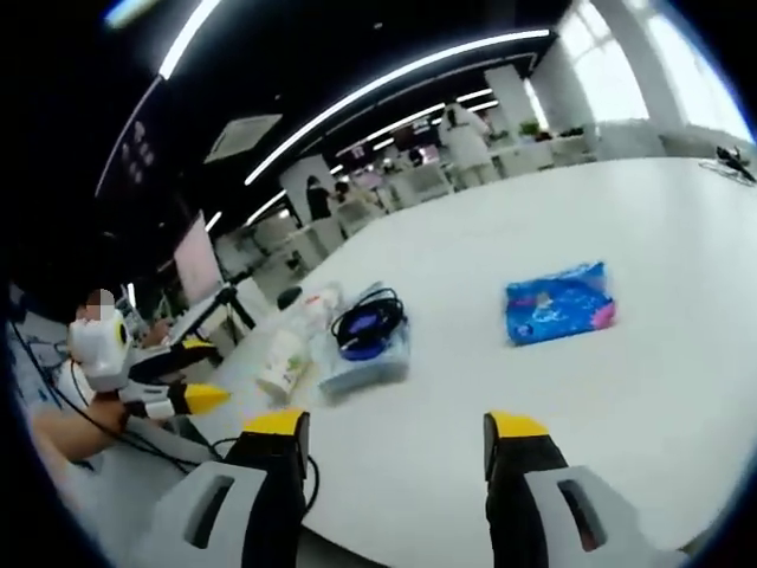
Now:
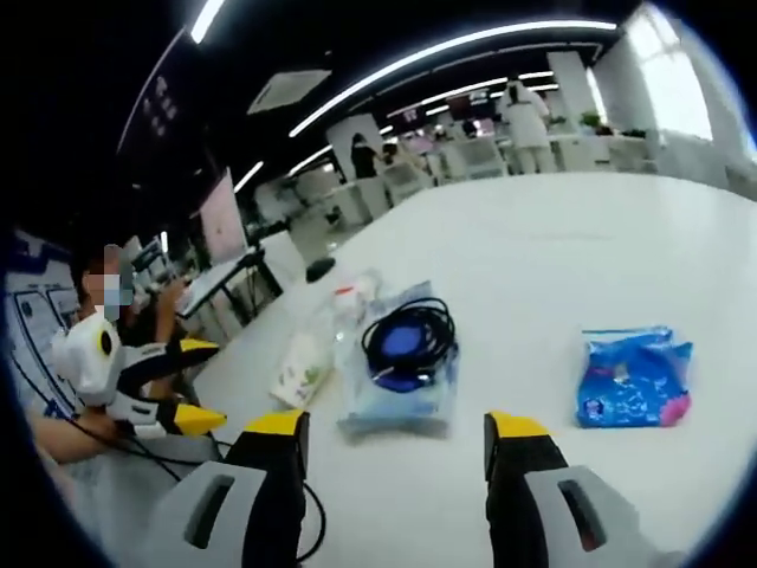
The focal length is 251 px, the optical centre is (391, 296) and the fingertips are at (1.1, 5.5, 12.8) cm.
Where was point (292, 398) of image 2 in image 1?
[280, 381]
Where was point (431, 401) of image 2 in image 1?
[390, 356]
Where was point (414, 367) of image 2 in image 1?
[374, 336]
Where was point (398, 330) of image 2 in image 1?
[359, 319]
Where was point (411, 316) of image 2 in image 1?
[368, 307]
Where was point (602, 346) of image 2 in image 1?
[518, 284]
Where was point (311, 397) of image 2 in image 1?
[296, 380]
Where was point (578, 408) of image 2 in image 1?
[510, 334]
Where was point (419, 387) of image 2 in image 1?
[380, 352]
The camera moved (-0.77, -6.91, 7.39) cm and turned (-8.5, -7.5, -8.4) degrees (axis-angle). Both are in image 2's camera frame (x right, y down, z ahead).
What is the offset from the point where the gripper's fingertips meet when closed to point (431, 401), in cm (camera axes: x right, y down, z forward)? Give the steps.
Same point in image 1: (390, 356)
Lens distortion: too large to triangulate
Depth by eye ≈ 21.5 cm
Right of the camera ≈ 3.7 cm
Down from the camera ≈ 9.7 cm
Offset = (right, down, depth) − fingertips = (3.7, 9.7, 21.5) − (1.1, 5.5, 12.8) = (2.6, 4.2, 8.7) cm
Would closing now pinch that exact spot? no
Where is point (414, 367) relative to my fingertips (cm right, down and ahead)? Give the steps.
Same point in image 1: (374, 336)
Lens distortion: small
Without the rotation = (374, 336) rotated by (8.5, 7.5, 8.4) degrees = (404, 298)
Disparity in y = 298 − 367 = -69 px
Pixels from centre = 298 − 296 = 2 px
Depth = (focal length × move down − pixels from centre × move ahead) ÷ disparity = (251 × (-6.91) − 2 × 7.39) ÷ (-69) = (-1734.41 − 14.78) ÷ (-69) = -1749.19 ÷ (-69) = 25.4 cm
Right of the camera ≈ 2.4 cm
Down from the camera ≈ 7.5 cm
Offset = (right, down, depth) − fingertips = (2.4, 7.5, 25.4) − (1.1, 5.5, 12.8) = (1.3, 2.0, 12.6) cm
Would closing now pinch that exact spot? no
